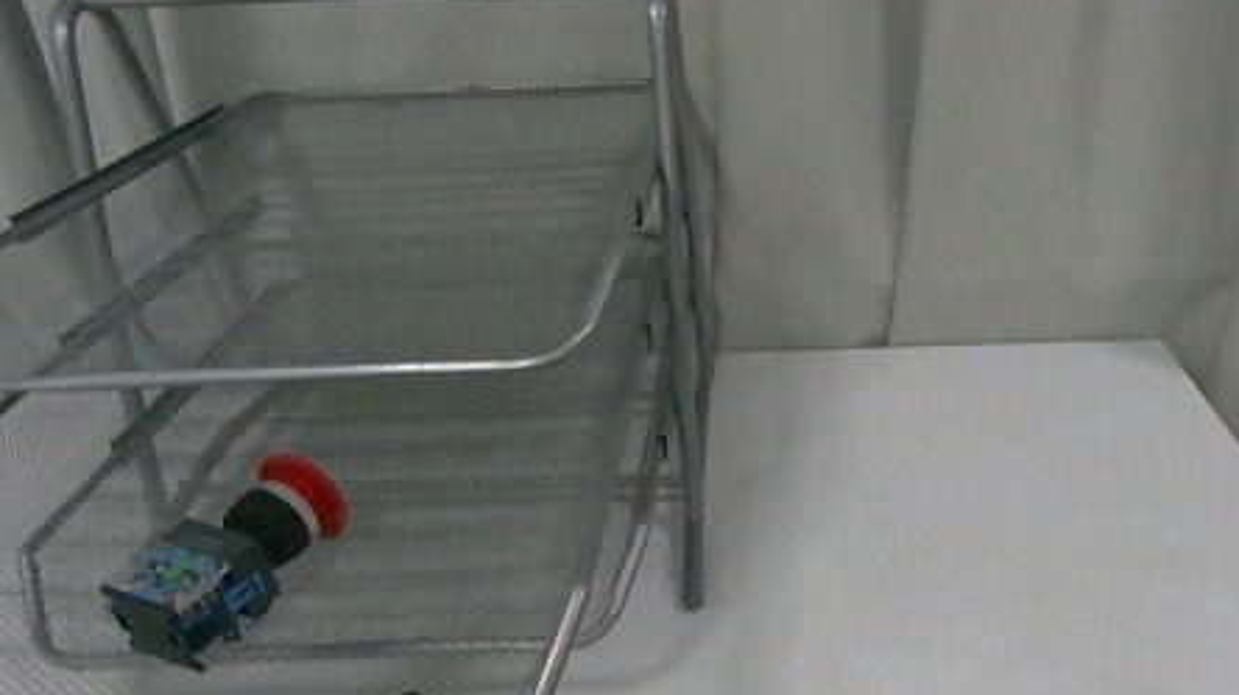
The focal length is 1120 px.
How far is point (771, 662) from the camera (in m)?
0.498
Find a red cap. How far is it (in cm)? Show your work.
Location: (291, 470)
Edge pixels: (269, 455), (345, 524)
Span in the image = √((345 − 269)² + (524 − 455)²) = 103 px
Physical span ≈ 3.7 cm
Distance from the camera = focal length × physical span ÷ span in the image = 1120 × 3.7 ÷ 103 = 40.2 cm
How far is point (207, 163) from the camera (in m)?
0.646
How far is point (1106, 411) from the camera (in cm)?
68.2
